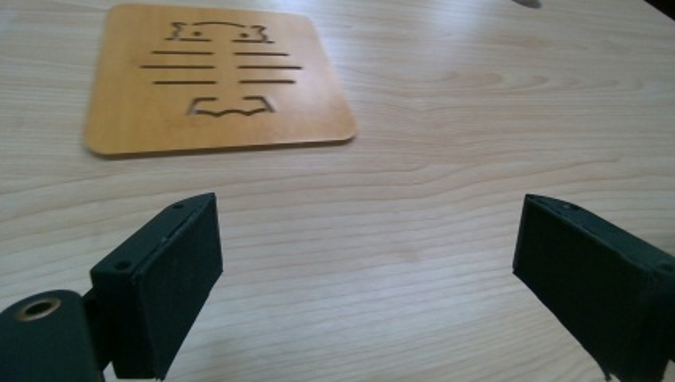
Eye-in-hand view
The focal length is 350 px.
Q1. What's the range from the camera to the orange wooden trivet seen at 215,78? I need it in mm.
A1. About 206mm

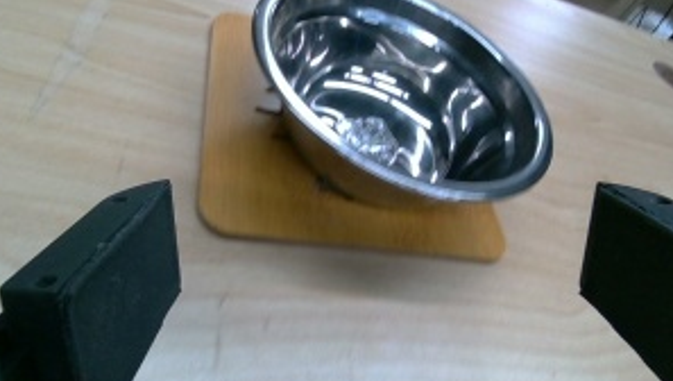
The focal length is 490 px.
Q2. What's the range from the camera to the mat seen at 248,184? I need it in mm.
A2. About 199mm

